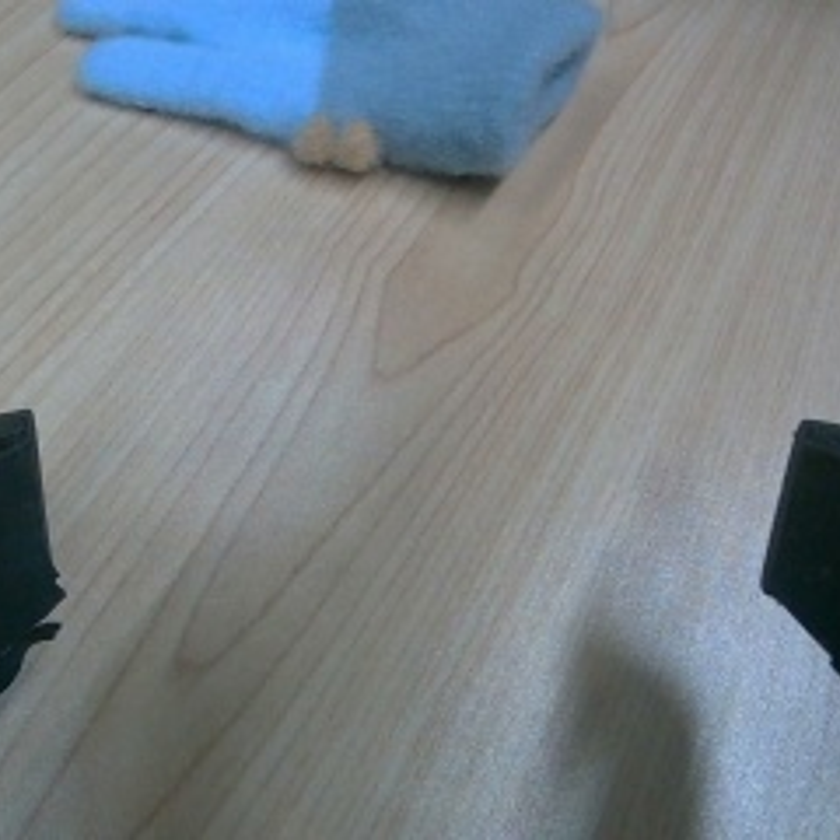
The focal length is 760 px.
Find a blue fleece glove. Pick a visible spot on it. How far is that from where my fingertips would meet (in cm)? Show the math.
Where the fingertips would meet: pixel (400, 471), depth ≈ 11.4 cm
Blue fleece glove: pixel (421, 85), depth ≈ 15.3 cm
Ahead = object depth − fingertip depth = 15.3 − 11.4 = 3.9 cm
Right of the fingertips ≈ 0.8 cm
Down from the fingertips ≈ -7.5 cm
Straight-line distance = √(ahead² + right² + down²) = √(3.9² + 0.8² + (-7.5)²) = 8.5 cm
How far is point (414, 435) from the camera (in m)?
0.128
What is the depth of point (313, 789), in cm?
9.8
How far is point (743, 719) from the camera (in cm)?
10.4
